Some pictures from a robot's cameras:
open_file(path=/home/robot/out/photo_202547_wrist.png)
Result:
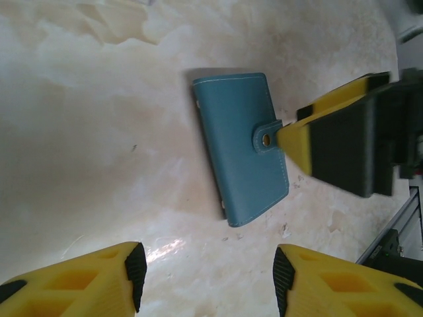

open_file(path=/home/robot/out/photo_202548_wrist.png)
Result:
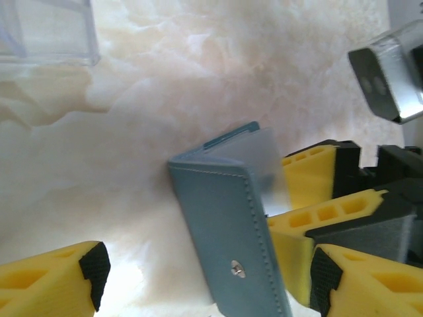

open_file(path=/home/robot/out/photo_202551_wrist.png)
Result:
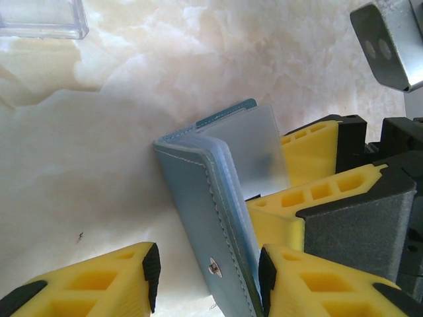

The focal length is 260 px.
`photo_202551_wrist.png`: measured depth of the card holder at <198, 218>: 0.12 metres
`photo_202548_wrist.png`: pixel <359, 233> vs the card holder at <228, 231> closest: pixel <359, 233>
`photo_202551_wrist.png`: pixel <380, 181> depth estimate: 0.09 metres
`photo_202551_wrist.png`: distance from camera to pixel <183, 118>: 0.15 metres
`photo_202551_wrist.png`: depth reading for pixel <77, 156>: 0.11 metres
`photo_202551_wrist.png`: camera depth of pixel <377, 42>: 0.12 metres
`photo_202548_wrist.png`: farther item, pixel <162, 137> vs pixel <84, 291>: pixel <162, 137>
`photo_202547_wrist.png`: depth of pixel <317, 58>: 0.30 metres
